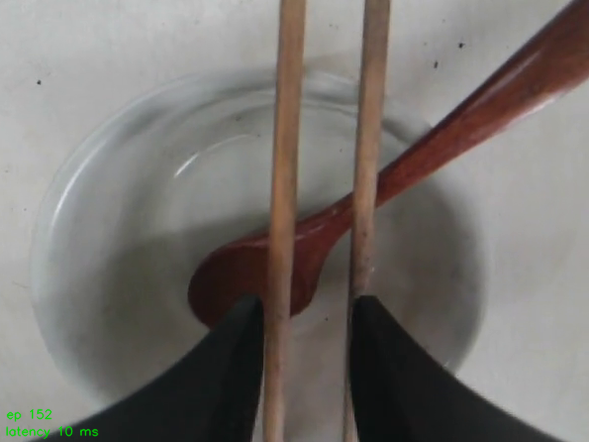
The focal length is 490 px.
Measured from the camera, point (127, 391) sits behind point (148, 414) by 3.6 inches.
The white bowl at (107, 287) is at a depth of 6.2 inches.
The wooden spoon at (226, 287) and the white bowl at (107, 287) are 1.6 inches apart.
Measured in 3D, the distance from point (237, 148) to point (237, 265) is 1.6 inches.
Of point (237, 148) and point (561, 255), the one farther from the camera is point (561, 255).
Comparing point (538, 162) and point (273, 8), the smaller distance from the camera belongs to point (273, 8).
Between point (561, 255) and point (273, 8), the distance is 5.8 inches.
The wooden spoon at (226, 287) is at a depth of 6.9 inches.
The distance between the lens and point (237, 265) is 6.8 inches.
